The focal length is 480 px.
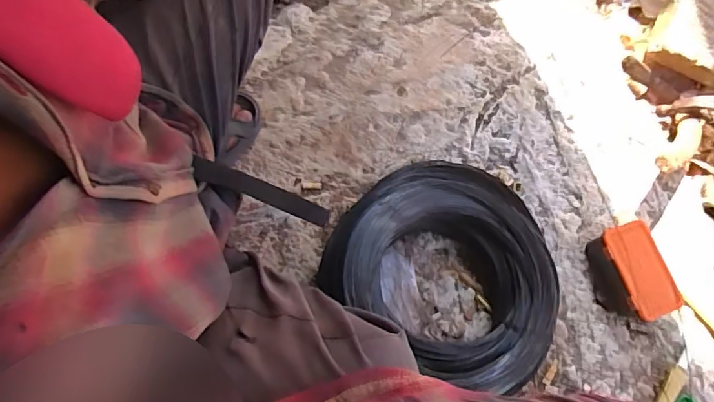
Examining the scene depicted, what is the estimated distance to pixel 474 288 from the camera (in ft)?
2.525

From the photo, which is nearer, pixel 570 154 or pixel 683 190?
pixel 570 154

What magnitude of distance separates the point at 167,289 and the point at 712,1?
46.35 inches

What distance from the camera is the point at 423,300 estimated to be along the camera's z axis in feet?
2.447

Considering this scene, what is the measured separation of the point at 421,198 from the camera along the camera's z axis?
2.332 feet

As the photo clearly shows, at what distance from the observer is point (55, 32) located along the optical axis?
8.61 inches

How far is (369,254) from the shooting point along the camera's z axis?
2.238 feet

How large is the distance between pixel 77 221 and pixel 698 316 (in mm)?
884

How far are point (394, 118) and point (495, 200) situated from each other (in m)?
0.225

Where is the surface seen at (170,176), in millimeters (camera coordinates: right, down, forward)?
(-143, -19, 369)

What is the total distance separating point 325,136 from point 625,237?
0.497 meters

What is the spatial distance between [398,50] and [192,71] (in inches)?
17.42

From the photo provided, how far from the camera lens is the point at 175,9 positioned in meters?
0.487

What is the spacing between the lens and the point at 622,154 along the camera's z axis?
0.840 meters

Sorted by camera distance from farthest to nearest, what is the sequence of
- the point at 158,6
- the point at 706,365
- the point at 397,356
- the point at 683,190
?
the point at 683,190 → the point at 706,365 → the point at 158,6 → the point at 397,356

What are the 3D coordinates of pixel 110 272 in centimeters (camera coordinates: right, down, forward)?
(-14.8, 4.3, 28.9)

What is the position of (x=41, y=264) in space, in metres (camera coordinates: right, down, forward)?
(-0.146, 0.029, 0.223)

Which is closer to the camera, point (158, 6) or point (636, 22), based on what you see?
point (158, 6)

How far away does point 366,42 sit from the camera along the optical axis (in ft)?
2.843

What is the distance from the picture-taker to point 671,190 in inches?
33.15

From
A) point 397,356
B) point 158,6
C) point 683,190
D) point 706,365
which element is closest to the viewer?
point 397,356

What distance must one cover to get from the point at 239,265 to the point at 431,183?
32.9cm

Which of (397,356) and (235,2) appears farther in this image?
(235,2)
